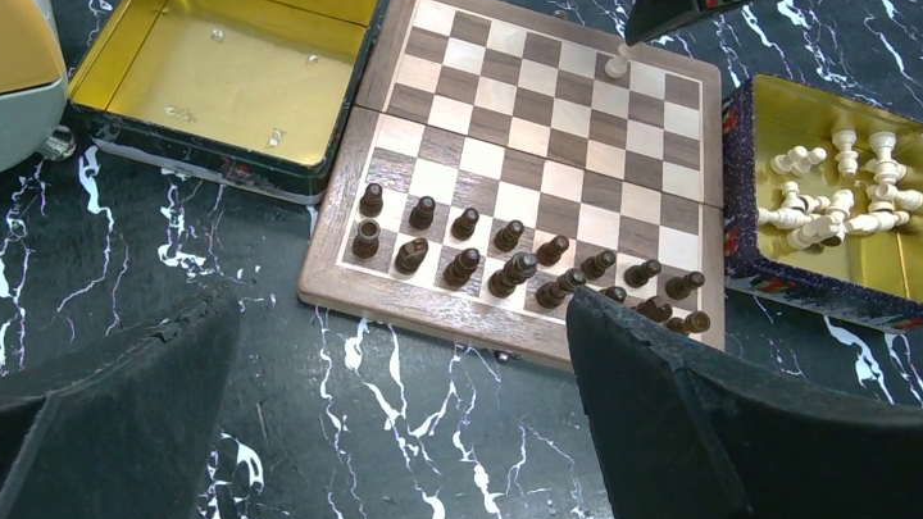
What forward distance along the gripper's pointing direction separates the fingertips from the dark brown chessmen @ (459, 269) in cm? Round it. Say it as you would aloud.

twelve centimetres

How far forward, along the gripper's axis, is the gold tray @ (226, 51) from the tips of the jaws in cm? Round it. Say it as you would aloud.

thirty centimetres

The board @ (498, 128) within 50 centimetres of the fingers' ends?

yes

